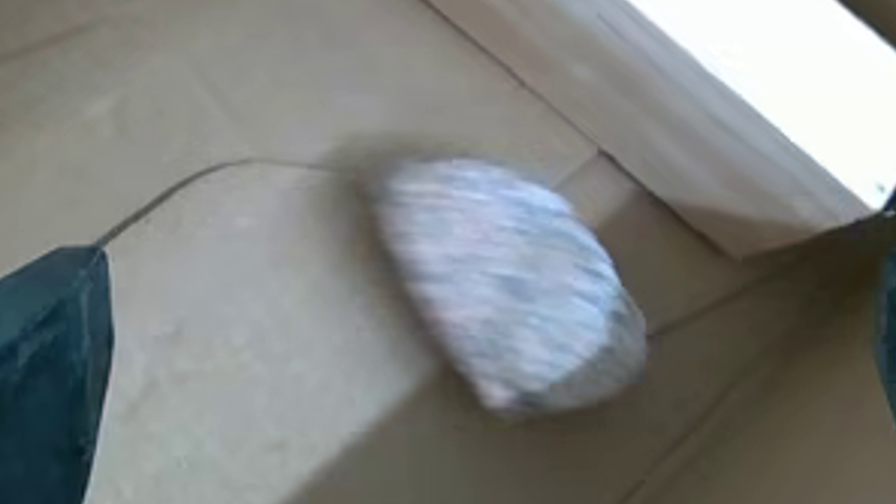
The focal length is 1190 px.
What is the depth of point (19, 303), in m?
0.091
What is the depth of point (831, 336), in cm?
28.7
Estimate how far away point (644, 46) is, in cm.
25.5
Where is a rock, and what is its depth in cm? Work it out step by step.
Location: (520, 297)
Edge pixels: (446, 160), (581, 406)
Span in the image = sqrt((581 - 446)**2 + (406 - 160)**2) = 281 px
Actual span ~ 6.3 cm
Depth = focal length * actual span / span in the image = 1190 * 6.3 / 281 = 26.7 cm
